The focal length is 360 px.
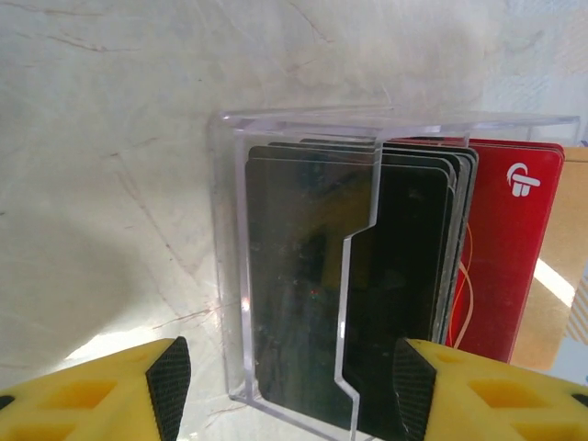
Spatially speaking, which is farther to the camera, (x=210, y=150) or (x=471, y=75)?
(x=471, y=75)

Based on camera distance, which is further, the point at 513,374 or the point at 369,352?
the point at 369,352

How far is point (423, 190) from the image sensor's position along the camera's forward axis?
0.086 m

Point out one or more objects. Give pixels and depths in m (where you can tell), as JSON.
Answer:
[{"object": "clear box", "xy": [230, 276]}, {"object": "credit cards", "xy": [514, 257], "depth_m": 0.121}]

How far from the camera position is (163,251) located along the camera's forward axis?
4.10 inches

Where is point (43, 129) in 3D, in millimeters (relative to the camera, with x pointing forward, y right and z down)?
(77, -53, -20)

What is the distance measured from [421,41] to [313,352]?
14.0 cm

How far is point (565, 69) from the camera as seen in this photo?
31.3cm

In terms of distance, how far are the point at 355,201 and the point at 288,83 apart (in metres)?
0.051

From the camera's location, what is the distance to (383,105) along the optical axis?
15.4 cm

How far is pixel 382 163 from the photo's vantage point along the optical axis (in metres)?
0.089

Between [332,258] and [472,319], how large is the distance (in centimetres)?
7.0

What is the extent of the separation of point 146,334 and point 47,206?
4.7 cm

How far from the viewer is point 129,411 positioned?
0.059m

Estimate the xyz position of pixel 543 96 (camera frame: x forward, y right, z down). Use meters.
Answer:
(0.293, 0.209, -0.103)

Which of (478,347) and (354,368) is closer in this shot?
(354,368)

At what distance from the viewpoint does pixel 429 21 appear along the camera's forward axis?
6.32 inches

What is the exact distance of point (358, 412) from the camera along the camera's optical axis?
112 mm
